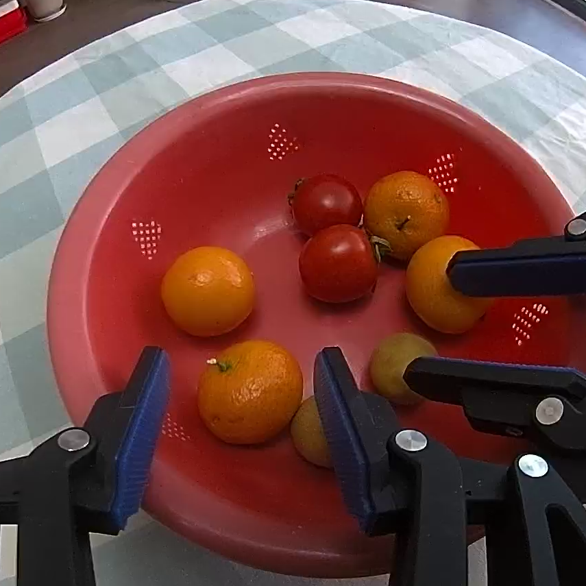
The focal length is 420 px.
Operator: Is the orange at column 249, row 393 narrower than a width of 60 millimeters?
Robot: yes
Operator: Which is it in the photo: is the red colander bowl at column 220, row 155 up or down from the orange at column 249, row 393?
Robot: up
